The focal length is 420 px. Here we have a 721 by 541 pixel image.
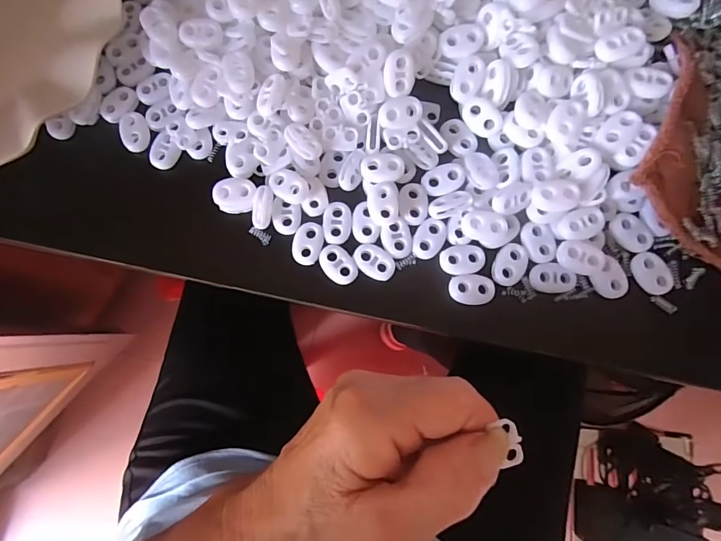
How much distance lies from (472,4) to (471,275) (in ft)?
0.462

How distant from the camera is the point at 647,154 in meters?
0.216

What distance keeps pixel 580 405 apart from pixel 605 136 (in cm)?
32.9

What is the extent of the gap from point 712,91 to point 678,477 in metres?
0.561

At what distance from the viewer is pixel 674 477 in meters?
0.597

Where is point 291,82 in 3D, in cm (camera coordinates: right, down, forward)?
(-3.6, -9.8, 21.6)

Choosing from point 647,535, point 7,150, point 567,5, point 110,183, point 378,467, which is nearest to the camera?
point 378,467

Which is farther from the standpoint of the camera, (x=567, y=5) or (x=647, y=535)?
(x=647, y=535)

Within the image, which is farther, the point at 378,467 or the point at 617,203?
the point at 617,203

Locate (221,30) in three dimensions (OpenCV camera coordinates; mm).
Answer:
(-73, -124, 212)

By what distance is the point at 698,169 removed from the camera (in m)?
0.229

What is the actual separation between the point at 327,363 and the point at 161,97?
0.774 metres

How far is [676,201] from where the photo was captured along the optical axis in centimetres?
22.3

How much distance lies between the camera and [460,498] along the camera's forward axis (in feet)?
0.488

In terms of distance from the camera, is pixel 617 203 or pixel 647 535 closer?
pixel 617 203

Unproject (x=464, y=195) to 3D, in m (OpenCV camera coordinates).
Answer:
(0.053, -0.039, 0.223)

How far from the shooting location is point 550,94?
225mm

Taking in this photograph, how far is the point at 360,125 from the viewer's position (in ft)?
0.726

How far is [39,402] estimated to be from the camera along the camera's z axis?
0.683 metres

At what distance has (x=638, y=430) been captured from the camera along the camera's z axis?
63.2 centimetres

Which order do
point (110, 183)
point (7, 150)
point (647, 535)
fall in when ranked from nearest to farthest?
1. point (7, 150)
2. point (110, 183)
3. point (647, 535)

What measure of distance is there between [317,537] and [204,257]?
35.6cm

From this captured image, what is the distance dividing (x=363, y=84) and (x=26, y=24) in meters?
0.208
